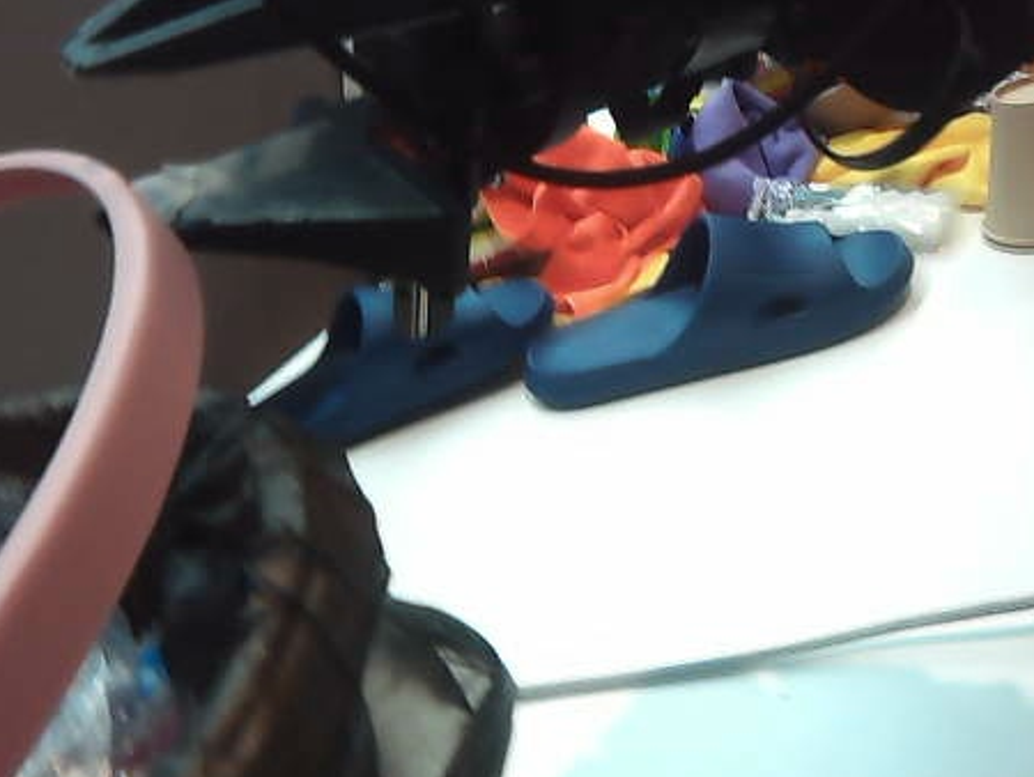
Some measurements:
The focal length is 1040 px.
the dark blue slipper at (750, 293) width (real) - 10.9 cm
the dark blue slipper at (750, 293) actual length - 26.5 cm
